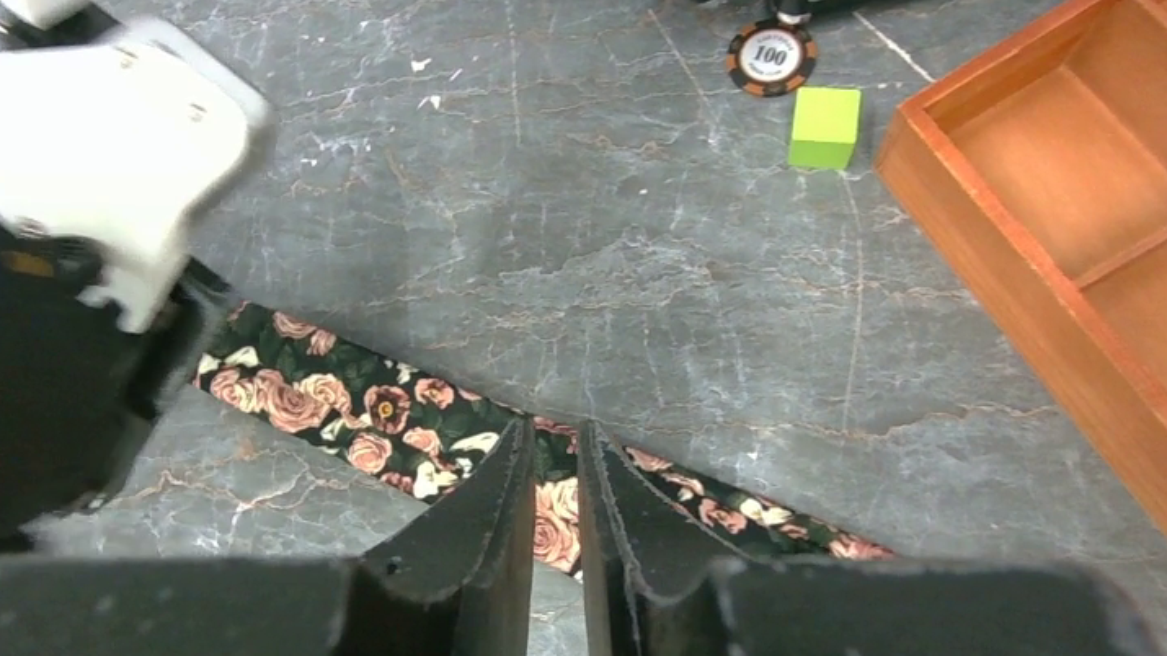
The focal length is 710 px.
### Is the small green cube at (828, 106) less than 1.5 inches wide from edge to edge?
[A] No
[B] Yes
B

### Is the width of the chip at (771, 59) shorter than 2 inches?
[A] No
[B] Yes
B

### The location of the small green cube at (828, 106): how do I move the chip at (771, 59) there, using the camera's left/right, up/down and forward/back?
[A] right: 0.5 inches; up: 1.3 inches; back: 1.3 inches
[B] right: 0.5 inches; down: 1.3 inches; back: 1.3 inches
B

